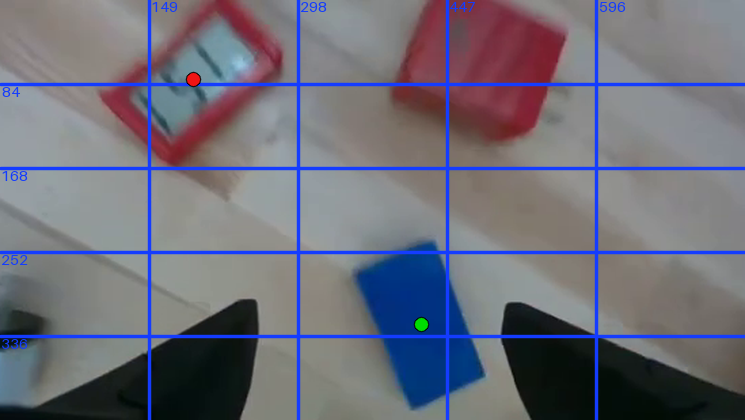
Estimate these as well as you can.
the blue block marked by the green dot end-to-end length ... 6 centimeters
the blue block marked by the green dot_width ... 3 centimeters
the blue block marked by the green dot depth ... 17 centimeters
